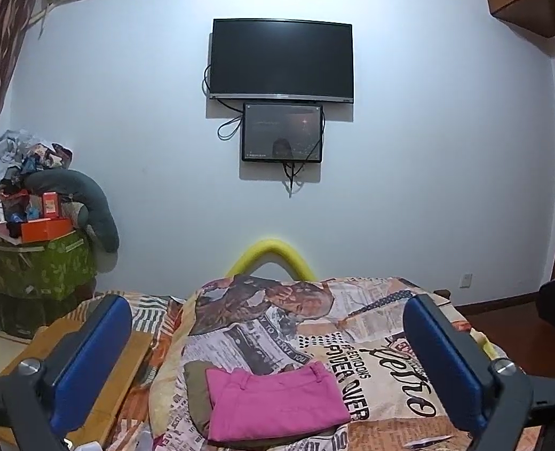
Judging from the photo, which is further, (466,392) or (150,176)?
(150,176)

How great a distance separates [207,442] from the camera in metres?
0.480

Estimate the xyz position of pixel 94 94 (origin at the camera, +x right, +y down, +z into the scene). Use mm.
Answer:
(-1019, -719, 1515)

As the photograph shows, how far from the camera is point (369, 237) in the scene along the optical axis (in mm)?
1772

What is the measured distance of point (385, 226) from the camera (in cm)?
176.7

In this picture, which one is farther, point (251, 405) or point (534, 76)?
point (534, 76)

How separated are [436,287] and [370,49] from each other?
1.477 m

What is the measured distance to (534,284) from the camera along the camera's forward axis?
1.973 m

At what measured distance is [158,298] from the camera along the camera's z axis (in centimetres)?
112.1

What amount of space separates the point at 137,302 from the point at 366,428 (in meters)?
0.893

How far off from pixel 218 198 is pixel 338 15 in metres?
1.206

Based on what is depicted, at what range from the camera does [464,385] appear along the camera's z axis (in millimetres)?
73

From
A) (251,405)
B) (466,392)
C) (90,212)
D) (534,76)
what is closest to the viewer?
(466,392)

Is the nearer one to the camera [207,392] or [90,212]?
[207,392]

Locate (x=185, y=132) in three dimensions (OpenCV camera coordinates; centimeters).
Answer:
(-47.0, -47.5, 159.9)

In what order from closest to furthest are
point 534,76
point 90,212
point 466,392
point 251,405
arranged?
point 466,392 → point 251,405 → point 90,212 → point 534,76

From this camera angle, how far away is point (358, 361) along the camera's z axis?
67.8 centimetres

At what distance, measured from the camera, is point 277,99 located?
5.039 feet

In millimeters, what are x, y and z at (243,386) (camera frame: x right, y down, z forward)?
(-65, 315, 586)

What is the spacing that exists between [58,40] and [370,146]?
6.440 ft

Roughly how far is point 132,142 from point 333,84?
1.095 metres

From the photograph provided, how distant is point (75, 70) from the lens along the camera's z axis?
1476mm

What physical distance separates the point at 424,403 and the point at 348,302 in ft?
1.468
